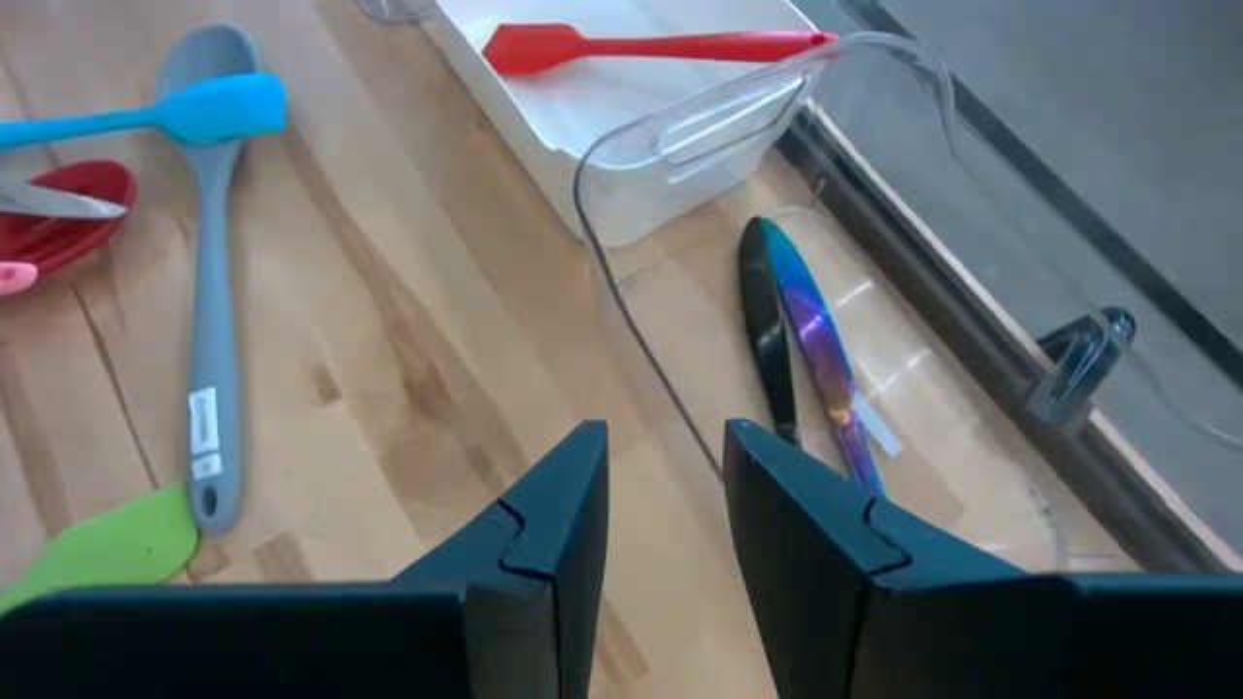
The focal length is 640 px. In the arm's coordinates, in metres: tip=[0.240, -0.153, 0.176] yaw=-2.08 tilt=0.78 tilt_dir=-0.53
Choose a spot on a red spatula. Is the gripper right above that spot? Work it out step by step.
Red spatula: pixel (529, 47)
Going straight down, the gripper lands at: (631, 558)
Offset right in the image ≈ -0.059 m
Offset up in the image ≈ 0.267 m
Image right, in the arm's axes = (cos(yaw), sin(yaw)) = (cos(-2.08), sin(-2.08)) = (-0.487, -0.873)
Image up, in the arm's axes = (-sin(yaw), cos(yaw)) = (0.873, -0.487)
Move = offset right × image right + offset up × image up = -0.059 × (-0.487, -0.873) + 0.267 × (0.873, -0.487) = (0.262, -0.079) m
Target = tip + move = (0.240, -0.153) + (0.262, -0.079) = (0.502, -0.232) m
Length of the move = √(0.262² + (-0.079)²) = 0.274 m
Lined up (within 0.02 m)? 0.274 ≥ 0.02, so no
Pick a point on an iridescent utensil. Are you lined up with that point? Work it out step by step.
Iridescent utensil: pixel (808, 317)
Going straight down, the gripper lands at: (631, 558)
Offset right in the image ≈ 0.089 m
Offset up in the image ≈ 0.115 m
Image right, in the arm's axes = (cos(yaw), sin(yaw)) = (cos(-2.08), sin(-2.08)) = (-0.487, -0.873)
Image up, in the arm's axes = (-sin(yaw), cos(yaw)) = (0.873, -0.487)
Move = offset right × image right + offset up × image up = 0.089 × (-0.487, -0.873) + 0.115 × (0.873, -0.487) = (0.057, -0.134) m
Target = tip + move = (0.240, -0.153) + (0.057, -0.134) = (0.297, -0.287) m
Length of the move = √(0.057² + (-0.134)²) = 0.146 m
Lined up (within 0.02 m)? 0.146 ≥ 0.02, so no
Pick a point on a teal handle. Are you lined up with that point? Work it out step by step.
Teal handle: pixel (32, 133)
Going straight down, the gripper lands at: (631, 558)
Offset right in the image ≈ -0.310 m
Offset up in the image ≈ 0.201 m
Image right, in the arm's axes = (cos(yaw), sin(yaw)) = (cos(-2.08), sin(-2.08)) = (-0.487, -0.873)
Image up, in the arm's axes = (-sin(yaw), cos(yaw)) = (0.873, -0.487)
Move = offset right × image right + offset up × image up = -0.310 × (-0.487, -0.873) + 0.201 × (0.873, -0.487) = (0.326, 0.173) m
Target = tip + move = (0.240, -0.153) + (0.326, 0.173) = (0.566, 0.020) m
Length of the move = √(0.326² + 0.173²) = 0.369 m
Lined up (within 0.02 m)? 0.369 ≥ 0.02, so no
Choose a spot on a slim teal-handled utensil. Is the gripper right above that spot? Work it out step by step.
Slim teal-handled utensil: pixel (226, 107)
Going straight down, the gripper lands at: (631, 558)
Offset right in the image ≈ -0.208 m
Offset up in the image ≈ 0.210 m
Image right, in the arm's axes = (cos(yaw), sin(yaw)) = (cos(-2.08), sin(-2.08)) = (-0.487, -0.873)
Image up, in the arm's axes = (-sin(yaw), cos(yaw)) = (0.873, -0.487)
Move = offset right × image right + offset up × image up = -0.208 × (-0.487, -0.873) + 0.210 × (0.873, -0.487) = (0.285, 0.079) m
Target = tip + move = (0.240, -0.153) + (0.285, 0.079) = (0.525, -0.074) m
Length of the move = √(0.285² + 0.079²) = 0.296 m
Lined up (within 0.02 m)? 0.296 ≥ 0.02, so no
